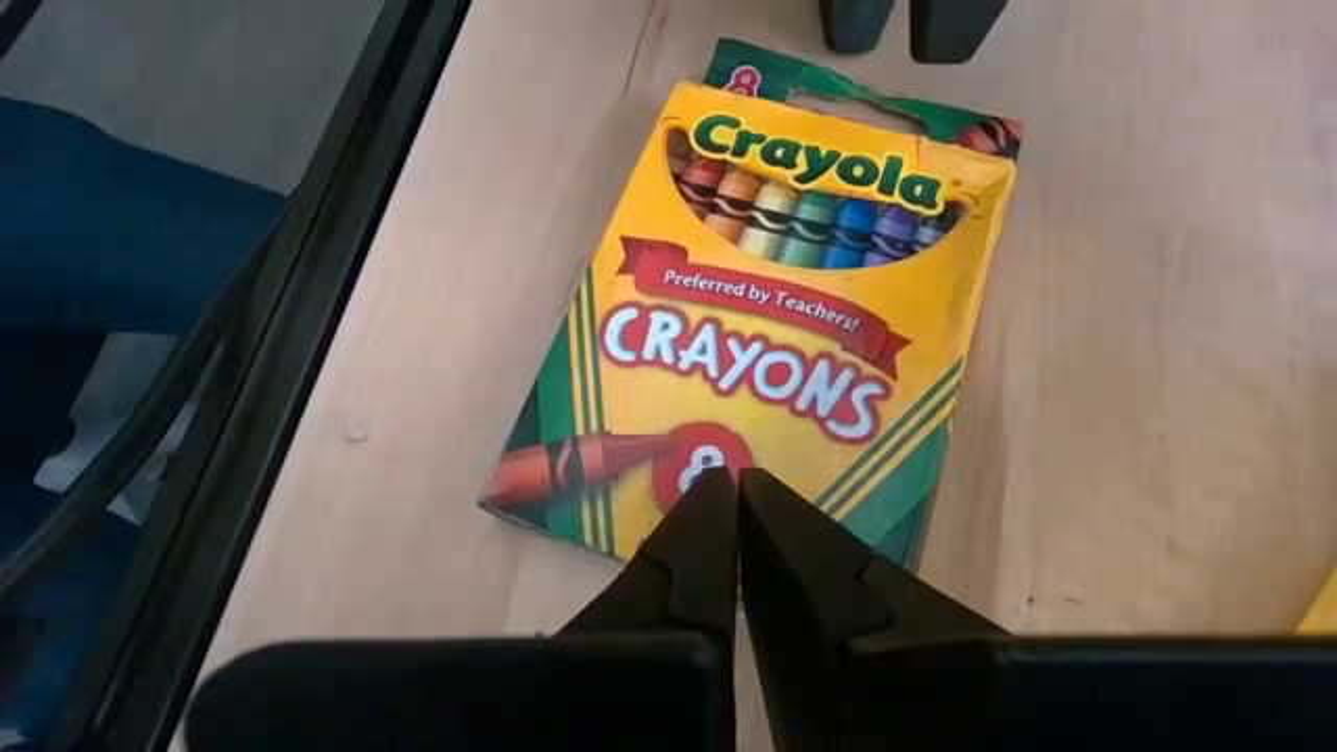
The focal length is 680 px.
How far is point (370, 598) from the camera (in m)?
0.114
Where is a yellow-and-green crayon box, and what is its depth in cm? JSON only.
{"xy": [763, 343], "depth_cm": 11.3}
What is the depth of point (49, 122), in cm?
46.4
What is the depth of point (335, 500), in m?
0.120
